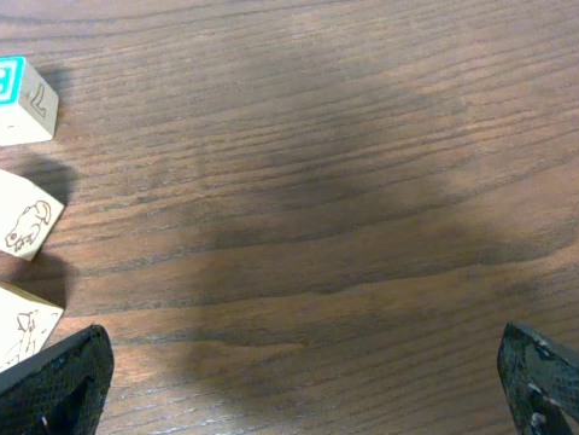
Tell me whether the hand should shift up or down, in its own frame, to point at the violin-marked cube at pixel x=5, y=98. up
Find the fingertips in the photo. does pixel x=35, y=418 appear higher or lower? lower
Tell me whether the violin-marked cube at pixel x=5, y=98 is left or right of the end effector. left
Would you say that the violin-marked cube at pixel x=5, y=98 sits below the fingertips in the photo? no
